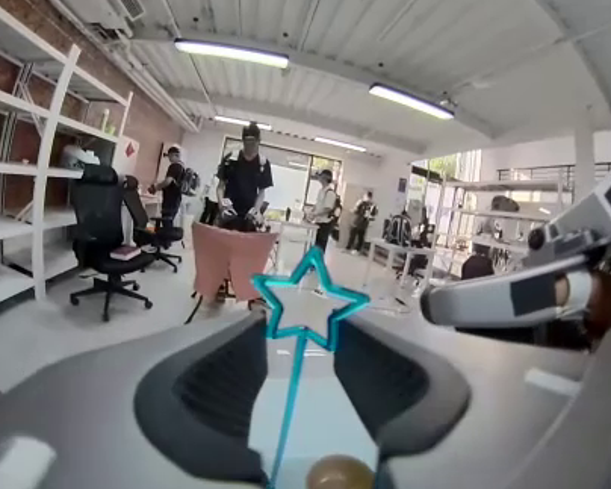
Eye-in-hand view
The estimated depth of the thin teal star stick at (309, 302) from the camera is 269 cm.
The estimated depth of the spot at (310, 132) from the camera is 425 cm.
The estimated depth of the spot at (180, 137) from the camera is 446 cm.
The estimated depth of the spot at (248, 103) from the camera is 368 cm.
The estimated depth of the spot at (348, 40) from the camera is 176 cm.
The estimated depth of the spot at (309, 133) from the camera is 425 cm.
